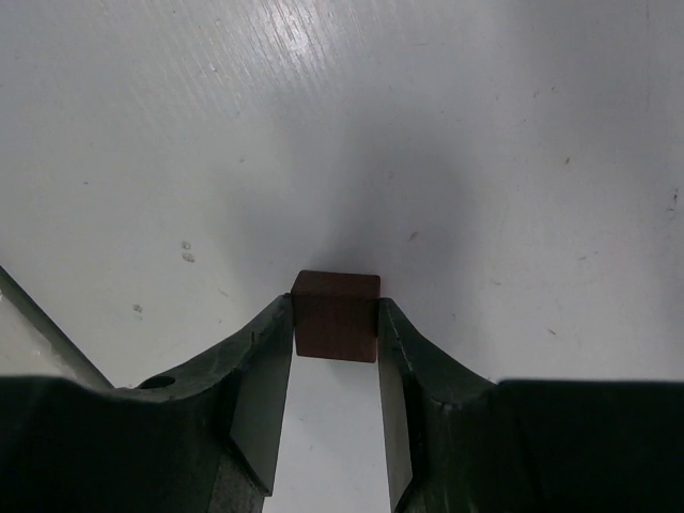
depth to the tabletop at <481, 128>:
12.1 centimeters.
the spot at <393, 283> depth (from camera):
15.2 centimeters.
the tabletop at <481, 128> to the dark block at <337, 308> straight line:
7.2 centimeters.
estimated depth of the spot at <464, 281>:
14.7 centimeters.
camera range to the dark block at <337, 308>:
14.1 centimeters.
